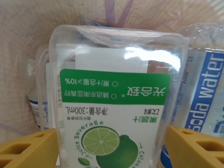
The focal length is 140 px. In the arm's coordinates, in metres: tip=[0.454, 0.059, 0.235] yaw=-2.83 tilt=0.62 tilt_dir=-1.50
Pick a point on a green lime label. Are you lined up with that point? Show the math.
Green lime label: at (112, 105)
Going straight down, the gripper lands at: (111, 132)
Error right in the picture: about -0.004 m
Error up in the picture: about 0.019 m
Picture right, in the arm's axes = (cos(yaw), sin(yaw)) = (cos(-2.83), sin(-2.83)) = (-0.952, -0.307)
Picture up, in the arm's axes = (-sin(yaw), cos(yaw)) = (0.307, -0.952)
Move = error right * picture right + error up * picture up = -0.004 * (-0.952, -0.307) + 0.019 * (0.307, -0.952) = (0.010, -0.017) m
Goal = tip + move = (0.454, 0.059) + (0.010, -0.017) = (0.464, 0.042) m
Distance to move = sqrt(0.010^2 + (-0.017)^2) = 0.01972 m
Lined up (within 0.02 m)? 0.01972 < 0.02, so yes
